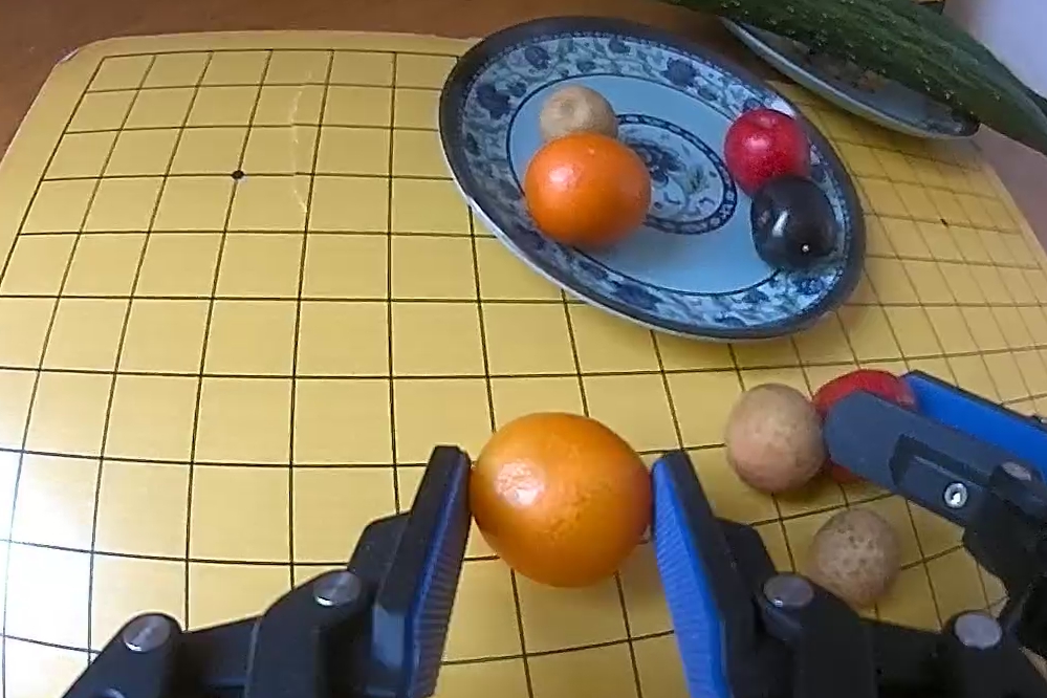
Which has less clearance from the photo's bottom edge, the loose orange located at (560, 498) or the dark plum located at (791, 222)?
the loose orange
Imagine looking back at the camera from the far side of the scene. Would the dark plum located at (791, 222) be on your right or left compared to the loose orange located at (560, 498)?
left
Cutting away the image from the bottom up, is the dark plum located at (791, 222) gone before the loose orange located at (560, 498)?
no
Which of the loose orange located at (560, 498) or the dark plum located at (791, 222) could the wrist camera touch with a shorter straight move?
the loose orange
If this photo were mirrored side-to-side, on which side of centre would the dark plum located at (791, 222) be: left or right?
left
